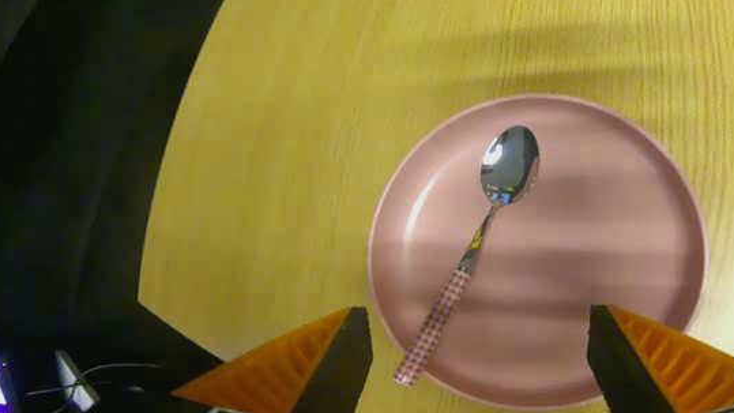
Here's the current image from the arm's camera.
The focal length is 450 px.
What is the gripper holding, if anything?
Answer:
The gripper isn't holding anything.
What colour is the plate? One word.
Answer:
Pink
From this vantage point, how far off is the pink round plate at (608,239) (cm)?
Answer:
~22.0 centimetres
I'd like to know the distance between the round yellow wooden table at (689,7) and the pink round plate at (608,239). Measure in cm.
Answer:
~18.9 centimetres
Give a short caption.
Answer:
A spoon with a checked handle rests on a plate on a wooden table, seen between two gripper fingers.
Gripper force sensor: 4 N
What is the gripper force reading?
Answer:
The gripper force sensor reads 4 N.
